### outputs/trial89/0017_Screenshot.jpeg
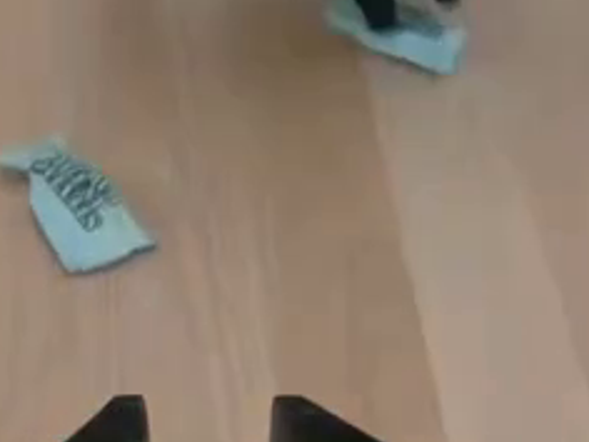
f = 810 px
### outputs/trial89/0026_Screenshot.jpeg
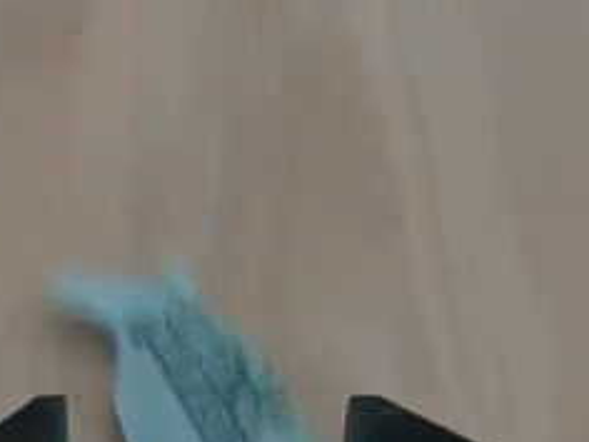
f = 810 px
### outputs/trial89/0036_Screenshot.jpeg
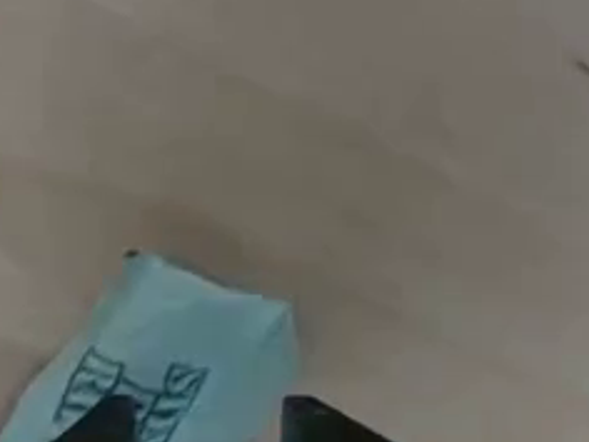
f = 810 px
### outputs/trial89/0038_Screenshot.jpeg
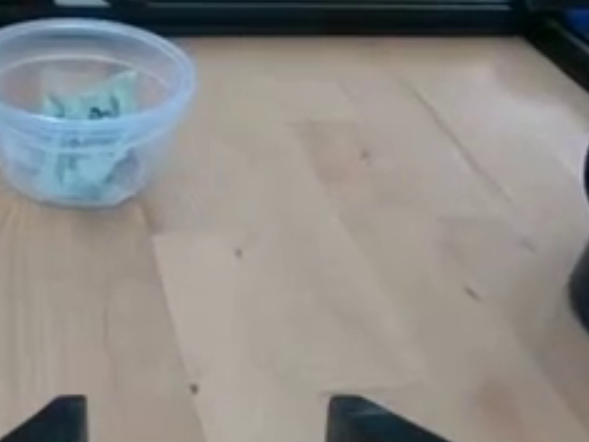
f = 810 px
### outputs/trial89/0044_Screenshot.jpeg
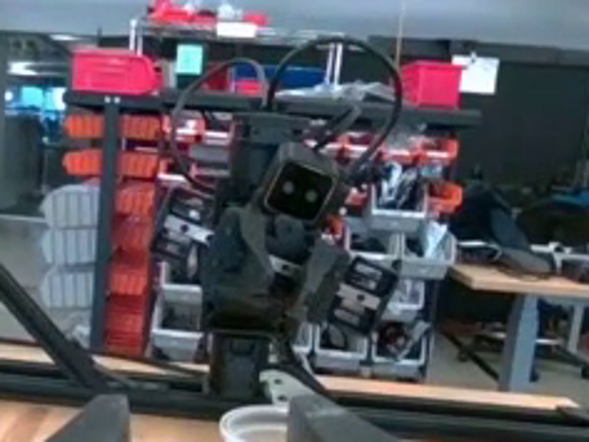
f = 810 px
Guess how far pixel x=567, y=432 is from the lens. Roughly 78.7 centimeters
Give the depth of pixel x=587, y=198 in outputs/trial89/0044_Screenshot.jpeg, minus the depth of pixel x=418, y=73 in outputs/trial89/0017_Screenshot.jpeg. 336.1 centimeters
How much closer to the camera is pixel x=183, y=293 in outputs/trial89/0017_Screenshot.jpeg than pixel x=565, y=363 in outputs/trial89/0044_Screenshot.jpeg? 378.8 centimeters
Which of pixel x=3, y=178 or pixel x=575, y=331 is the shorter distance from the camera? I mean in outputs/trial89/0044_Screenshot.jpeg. Pixel x=575, y=331
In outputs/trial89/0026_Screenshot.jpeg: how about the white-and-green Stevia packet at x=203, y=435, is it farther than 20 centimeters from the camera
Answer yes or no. No
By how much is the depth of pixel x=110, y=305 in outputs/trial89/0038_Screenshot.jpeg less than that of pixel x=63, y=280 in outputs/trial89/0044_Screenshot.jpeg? 231.7 centimeters
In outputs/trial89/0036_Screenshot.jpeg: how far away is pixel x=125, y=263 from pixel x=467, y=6 Roughly 5.3 centimeters
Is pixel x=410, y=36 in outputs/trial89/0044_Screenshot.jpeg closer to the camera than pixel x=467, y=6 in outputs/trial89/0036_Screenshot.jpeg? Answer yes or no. No
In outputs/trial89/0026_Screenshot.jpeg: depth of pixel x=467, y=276 Roughly 15.6 centimeters
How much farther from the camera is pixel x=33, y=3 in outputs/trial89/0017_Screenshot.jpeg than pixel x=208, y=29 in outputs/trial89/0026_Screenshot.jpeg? 11.0 centimeters
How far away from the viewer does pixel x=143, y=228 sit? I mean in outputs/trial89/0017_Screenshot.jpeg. Roughly 25.4 centimeters
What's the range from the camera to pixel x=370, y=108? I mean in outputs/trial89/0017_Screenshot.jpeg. Roughly 29.9 centimeters
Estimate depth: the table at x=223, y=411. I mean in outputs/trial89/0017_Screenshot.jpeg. Roughly 22.8 centimeters
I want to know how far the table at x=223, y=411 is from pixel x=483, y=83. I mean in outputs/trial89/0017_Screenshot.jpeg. Roughly 16.0 centimeters
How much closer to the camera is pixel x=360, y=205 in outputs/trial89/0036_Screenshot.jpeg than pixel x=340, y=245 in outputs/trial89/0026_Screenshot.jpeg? 4.3 centimeters
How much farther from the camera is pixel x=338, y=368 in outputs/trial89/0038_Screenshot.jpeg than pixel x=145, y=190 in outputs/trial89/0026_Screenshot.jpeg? 16.0 centimeters
